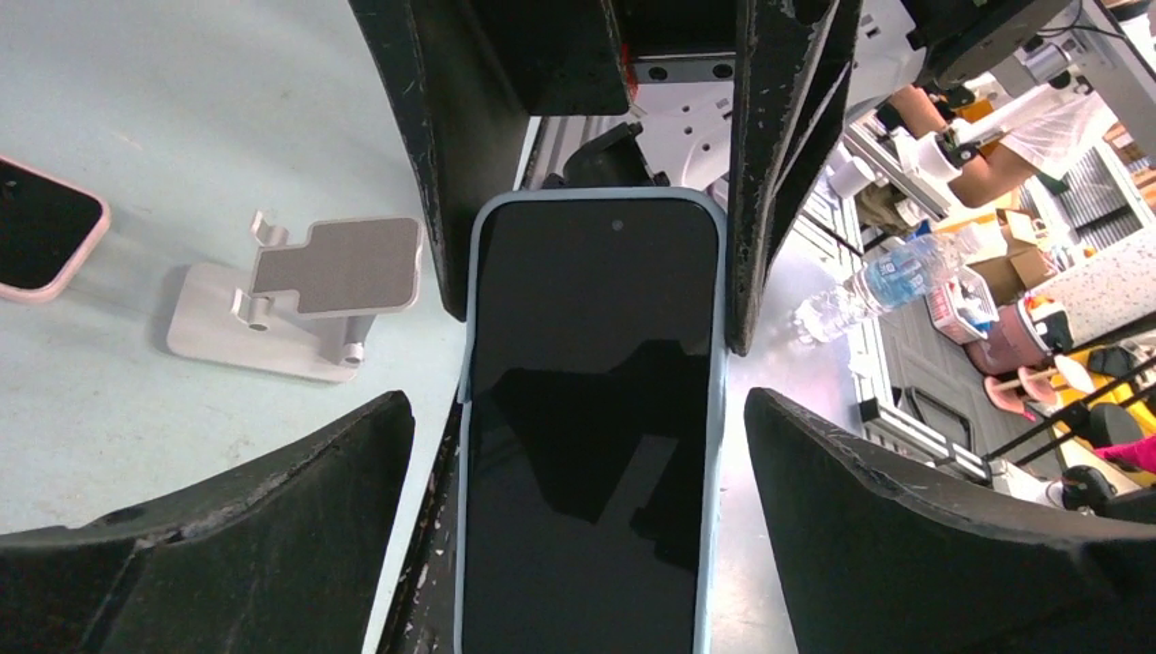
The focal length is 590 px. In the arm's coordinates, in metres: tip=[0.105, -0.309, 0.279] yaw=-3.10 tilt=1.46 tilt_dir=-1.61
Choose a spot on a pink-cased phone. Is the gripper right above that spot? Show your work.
Pink-cased phone: pixel (90, 221)
Going straight down, the gripper lands at: (556, 408)
Error right in the image ≈ -0.175 m
Error up in the image ≈ 0.169 m
Image right, in the arm's axes = (cos(yaw), sin(yaw)) = (cos(-3.10), sin(-3.10)) = (-0.999, -0.042)
Image up, in the arm's axes = (-sin(yaw), cos(yaw)) = (0.042, -0.999)
Move = error right * image right + error up * image up = -0.175 * (-0.999, -0.042) + 0.169 * (0.042, -0.999) = (0.182, -0.161) m
Target = tip + move = (0.105, -0.309) + (0.182, -0.161) = (0.287, -0.470) m
Distance to move = sqrt(0.182^2 + (-0.161)^2) = 0.243 m
Lined up (within 0.02 m)? 0.243 >= 0.02, so no
